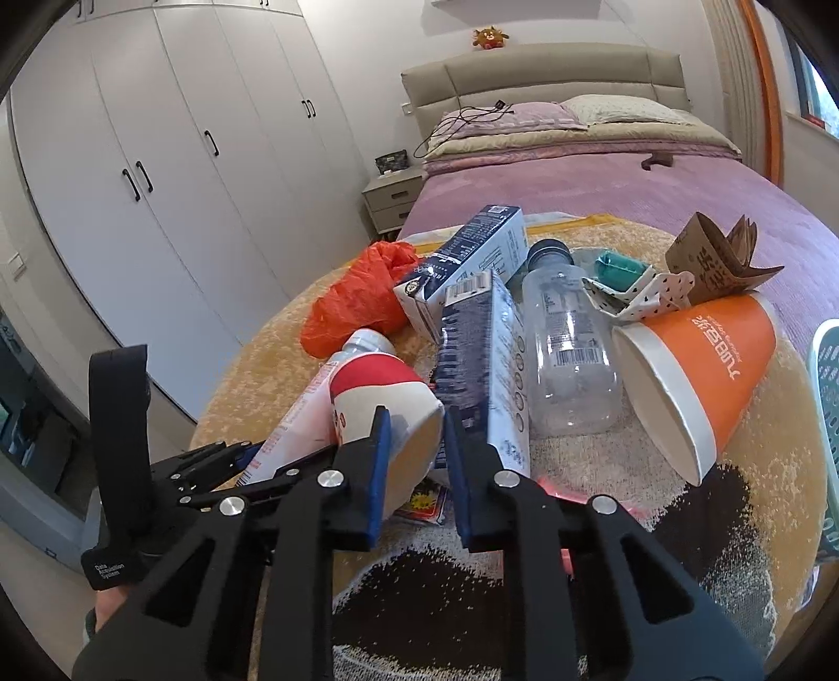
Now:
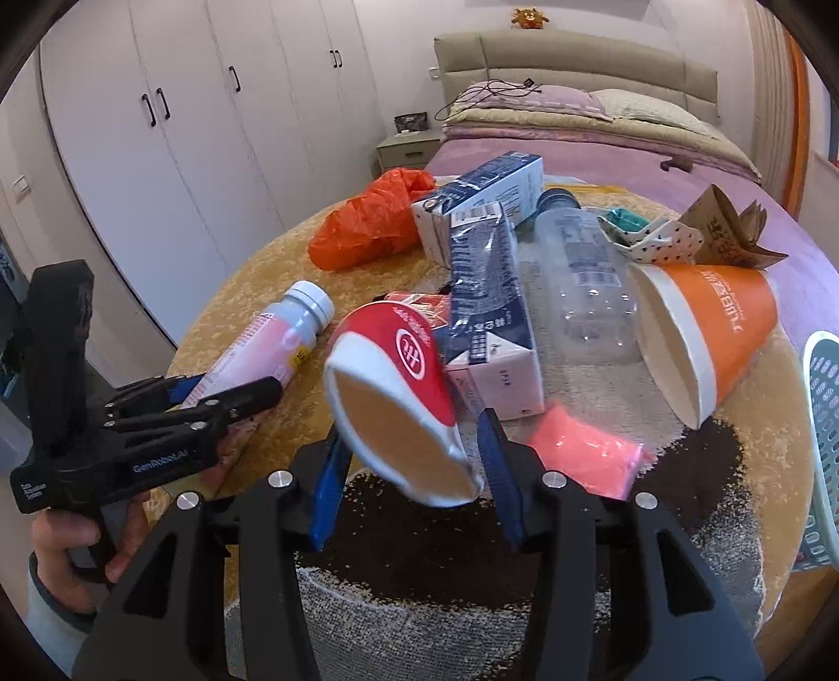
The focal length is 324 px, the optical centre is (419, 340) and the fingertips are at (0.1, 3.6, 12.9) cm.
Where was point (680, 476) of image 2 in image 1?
[684, 534]
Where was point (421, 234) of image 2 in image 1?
[409, 315]
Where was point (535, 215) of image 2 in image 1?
[521, 270]
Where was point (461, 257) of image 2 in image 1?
[447, 344]
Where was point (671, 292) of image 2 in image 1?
[661, 357]
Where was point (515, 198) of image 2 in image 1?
[498, 259]
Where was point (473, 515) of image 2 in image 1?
[482, 594]
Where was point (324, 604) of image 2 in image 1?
[358, 675]
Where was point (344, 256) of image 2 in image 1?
[335, 345]
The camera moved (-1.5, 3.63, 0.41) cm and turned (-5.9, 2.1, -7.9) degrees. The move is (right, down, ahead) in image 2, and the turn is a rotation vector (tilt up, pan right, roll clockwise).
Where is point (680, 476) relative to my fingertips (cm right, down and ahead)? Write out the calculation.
Same point in image 1: (684, 534)
Lens distortion: large, but it mostly cancels out here
With the camera's turn undone = (684, 534) rotated by (5.9, -2.1, 7.9) degrees = (626, 517)
Parallax in x = 626 − 680 = -54 px
Pixels from centre = 626 − 419 = 207 px
Depth = (focal length × move right − pixels from centre × move ahead) ÷ parallax = (324 × (-1.5) − 207 × 0.41) ÷ (-54) = (-486 − 84.87) ÷ (-54) = -570.87 ÷ (-54) = 10.6 cm
Right of the camera ≈ 12.5 cm
Down from the camera ≈ 6.5 cm
From the fingertips = (right, down, depth) − fingertips = (12.5, 6.5, 10.6) − (0.1, 3.6, 12.9) = (12.4, 2.9, -2.3) cm
Between the fingers? no
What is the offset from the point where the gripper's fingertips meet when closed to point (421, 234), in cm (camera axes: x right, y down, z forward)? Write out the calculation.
Same point in image 1: (409, 315)
Lens distortion: too large to triangulate
Depth ≈ 24.1 cm
Right of the camera ≈ 0.2 cm
Down from the camera ≈ -8.2 cm
From the fingertips = (right, down, depth) − fingertips = (0.2, -8.2, 24.1) − (0.1, 3.6, 12.9) = (0.1, -11.8, 11.2) cm
Between the fingers? no
